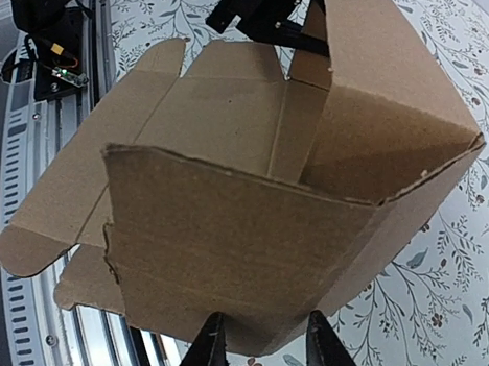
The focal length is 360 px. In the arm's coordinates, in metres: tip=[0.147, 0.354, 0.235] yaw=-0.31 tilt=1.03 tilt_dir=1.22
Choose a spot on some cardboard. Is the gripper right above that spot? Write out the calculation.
Cardboard: at (249, 194)
Going straight down, the gripper lands at: (264, 326)
Error right in the picture ≈ -0.005 m
Error up in the picture ≈ 0.022 m
Picture right, in the arm's axes = (cos(yaw), sin(yaw)) = (cos(-0.31), sin(-0.31)) = (0.952, -0.305)
Picture up, in the arm's axes = (-sin(yaw), cos(yaw)) = (0.305, 0.952)
Move = error right × picture right + error up × picture up = -0.005 × (0.952, -0.305) + 0.022 × (0.305, 0.952) = (0.002, 0.022) m
Goal = tip + move = (0.147, 0.354) + (0.002, 0.022) = (0.149, 0.376) m
Distance to move = √(0.002² + 0.022²) = 0.022 m
Lined up (within 0.02 m)? 0.022 ≥ 0.02, so no
